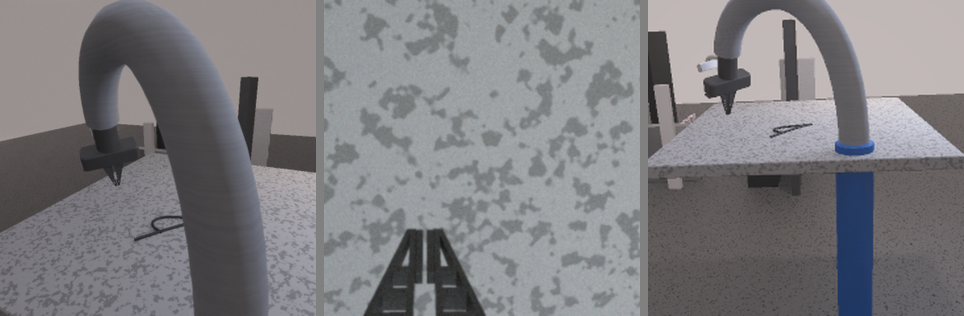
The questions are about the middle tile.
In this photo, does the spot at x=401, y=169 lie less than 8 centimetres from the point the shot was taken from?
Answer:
No.
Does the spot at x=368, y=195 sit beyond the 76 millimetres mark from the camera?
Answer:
Yes.
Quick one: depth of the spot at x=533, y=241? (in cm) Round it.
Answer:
Depth: 19 centimetres.
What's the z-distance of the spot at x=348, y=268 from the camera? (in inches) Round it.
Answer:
About 7 inches.
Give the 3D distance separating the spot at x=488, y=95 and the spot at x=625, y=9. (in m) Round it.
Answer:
The distance is about 0.07 metres.
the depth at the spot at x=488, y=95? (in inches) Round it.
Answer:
Approximately 7 inches.
